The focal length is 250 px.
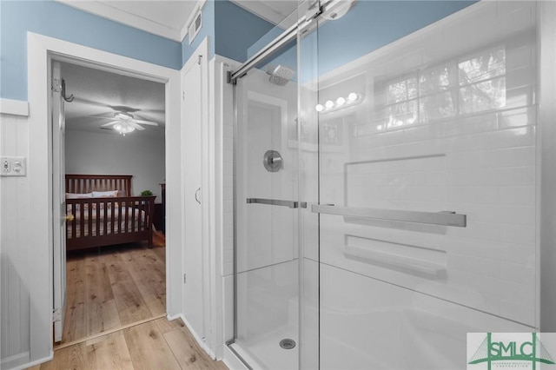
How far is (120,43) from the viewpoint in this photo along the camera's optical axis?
185 cm

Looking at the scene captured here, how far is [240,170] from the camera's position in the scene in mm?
1671

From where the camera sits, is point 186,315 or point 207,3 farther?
point 186,315

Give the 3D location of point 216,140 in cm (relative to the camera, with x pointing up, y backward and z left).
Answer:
(29, -163, 40)

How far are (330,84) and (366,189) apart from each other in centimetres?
53

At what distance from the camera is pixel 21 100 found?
4.97 ft

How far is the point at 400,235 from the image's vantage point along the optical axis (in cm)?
103

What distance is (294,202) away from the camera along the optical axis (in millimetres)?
1382

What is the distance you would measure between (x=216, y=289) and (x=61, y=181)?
1.50 m

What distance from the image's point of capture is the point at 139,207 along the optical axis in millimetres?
4191

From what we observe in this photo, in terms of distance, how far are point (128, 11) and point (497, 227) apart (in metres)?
2.55

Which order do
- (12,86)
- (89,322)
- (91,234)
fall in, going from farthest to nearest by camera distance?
(91,234), (89,322), (12,86)

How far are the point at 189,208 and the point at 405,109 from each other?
1616 millimetres

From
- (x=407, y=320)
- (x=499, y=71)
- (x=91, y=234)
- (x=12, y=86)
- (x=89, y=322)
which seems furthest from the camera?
(x=91, y=234)

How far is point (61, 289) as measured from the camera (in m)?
1.81

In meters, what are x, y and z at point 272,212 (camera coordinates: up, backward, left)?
(-0.17, -1.53, 0.03)

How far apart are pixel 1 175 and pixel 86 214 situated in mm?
2773

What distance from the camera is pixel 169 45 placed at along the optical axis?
2059 mm

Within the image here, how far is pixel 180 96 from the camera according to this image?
2070 mm

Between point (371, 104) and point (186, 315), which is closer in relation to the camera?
point (371, 104)

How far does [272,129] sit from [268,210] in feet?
1.64

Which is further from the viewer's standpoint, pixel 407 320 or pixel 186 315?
pixel 186 315

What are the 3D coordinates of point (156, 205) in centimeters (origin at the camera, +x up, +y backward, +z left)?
(-48, -581, 284)
